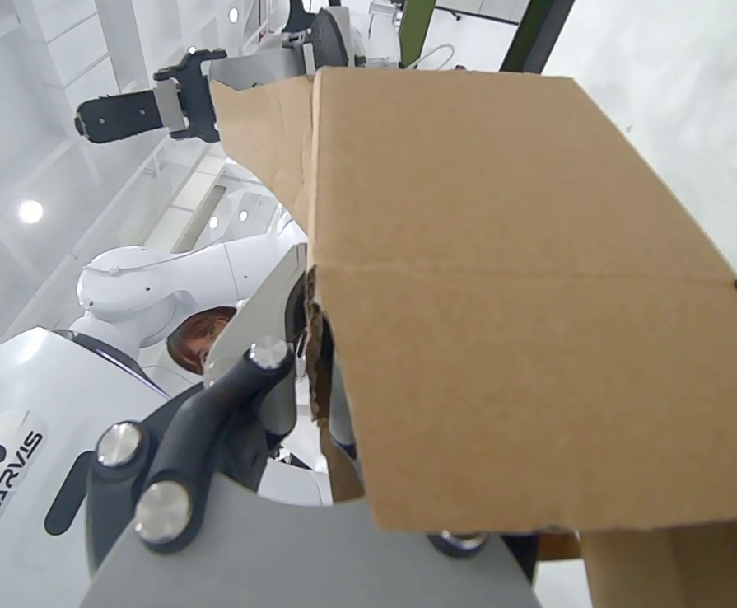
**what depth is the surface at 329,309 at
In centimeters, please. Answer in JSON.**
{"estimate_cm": 6.3}

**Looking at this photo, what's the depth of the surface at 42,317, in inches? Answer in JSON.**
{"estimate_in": 158.8}

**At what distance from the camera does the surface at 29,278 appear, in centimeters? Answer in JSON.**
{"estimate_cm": 387.6}

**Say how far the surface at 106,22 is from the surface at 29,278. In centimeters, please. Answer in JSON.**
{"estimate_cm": 303.1}

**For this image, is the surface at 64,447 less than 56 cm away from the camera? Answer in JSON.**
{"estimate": true}

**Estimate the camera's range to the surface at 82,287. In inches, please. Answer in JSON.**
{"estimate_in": 18.4}

